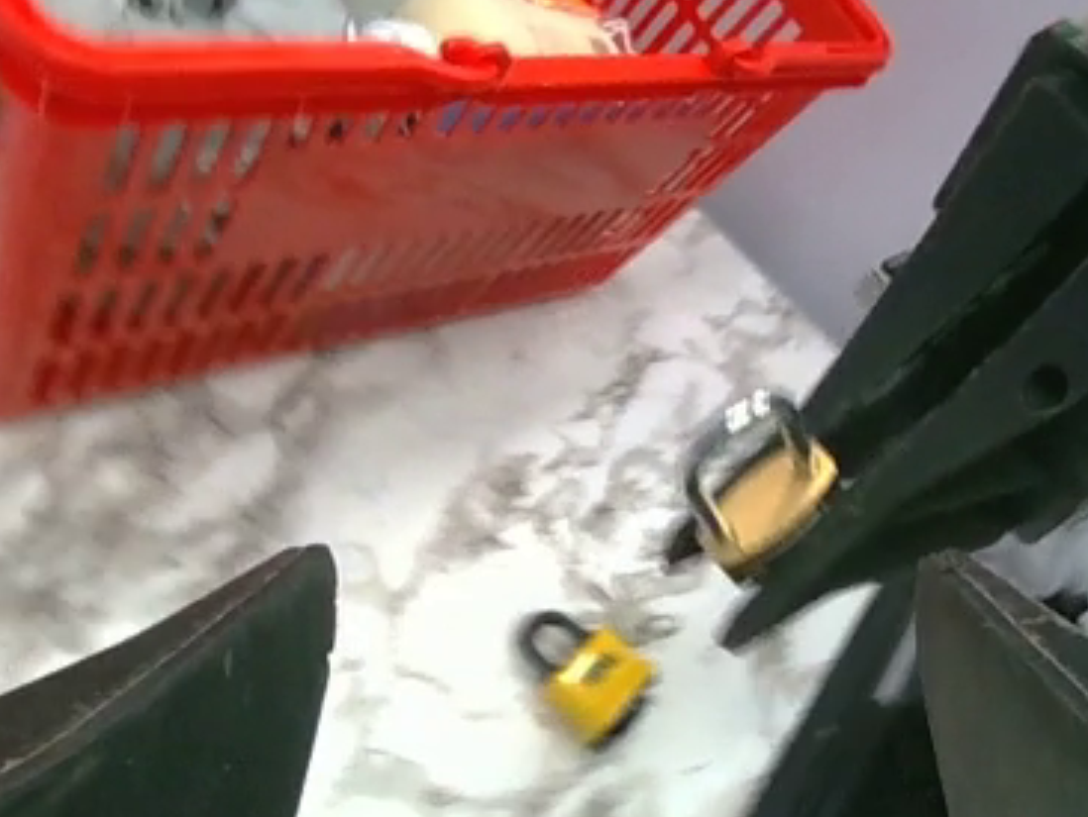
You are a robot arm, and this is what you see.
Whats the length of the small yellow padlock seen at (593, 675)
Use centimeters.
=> Estimated 7.1 cm.
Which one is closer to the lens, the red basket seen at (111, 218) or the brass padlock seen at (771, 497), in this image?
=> The brass padlock is closest.
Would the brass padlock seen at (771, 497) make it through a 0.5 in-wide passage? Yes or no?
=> no
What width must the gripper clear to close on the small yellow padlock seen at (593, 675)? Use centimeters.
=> Roughly 4.7 cm.
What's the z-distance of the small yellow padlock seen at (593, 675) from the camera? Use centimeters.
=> The small yellow padlock seen at (593, 675) sits about 55.2 cm away.
